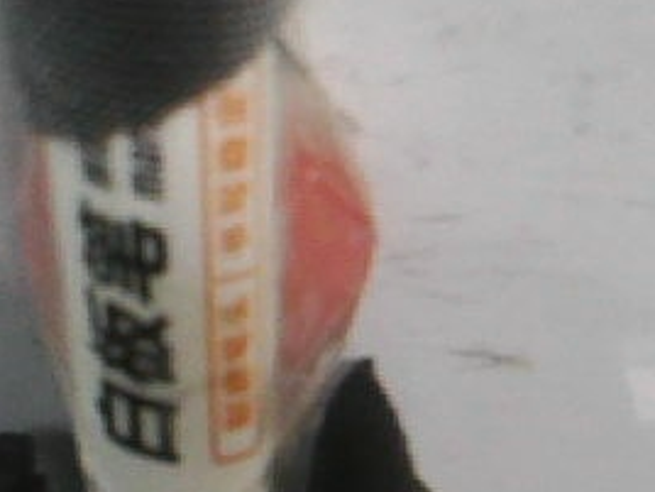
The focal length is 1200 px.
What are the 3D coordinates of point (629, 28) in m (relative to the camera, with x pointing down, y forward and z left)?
(-0.018, 0.101, -0.024)

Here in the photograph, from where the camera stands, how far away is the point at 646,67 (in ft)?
0.338

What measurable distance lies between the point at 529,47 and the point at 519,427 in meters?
0.041

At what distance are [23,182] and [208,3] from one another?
0.032 m

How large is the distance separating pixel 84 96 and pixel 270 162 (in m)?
0.015

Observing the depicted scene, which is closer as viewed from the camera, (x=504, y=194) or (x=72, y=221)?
(x=72, y=221)

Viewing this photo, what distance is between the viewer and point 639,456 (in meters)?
0.126

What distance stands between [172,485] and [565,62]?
0.048 m

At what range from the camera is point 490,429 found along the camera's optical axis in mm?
123

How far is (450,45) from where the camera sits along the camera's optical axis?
101 mm

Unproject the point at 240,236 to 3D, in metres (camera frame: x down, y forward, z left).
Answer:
(-0.001, 0.088, 0.006)

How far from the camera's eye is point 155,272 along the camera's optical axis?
8.7 centimetres

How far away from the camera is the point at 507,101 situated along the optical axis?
10.4 cm

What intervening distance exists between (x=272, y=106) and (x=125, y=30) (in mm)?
14

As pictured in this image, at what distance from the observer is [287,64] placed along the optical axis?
9.4 centimetres

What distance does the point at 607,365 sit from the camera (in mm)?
120

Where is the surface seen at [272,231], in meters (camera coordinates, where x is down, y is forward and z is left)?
(-0.001, 0.092, 0.004)

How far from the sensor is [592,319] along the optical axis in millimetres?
117

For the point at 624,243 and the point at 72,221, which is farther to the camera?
the point at 624,243

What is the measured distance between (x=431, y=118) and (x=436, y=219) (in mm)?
10
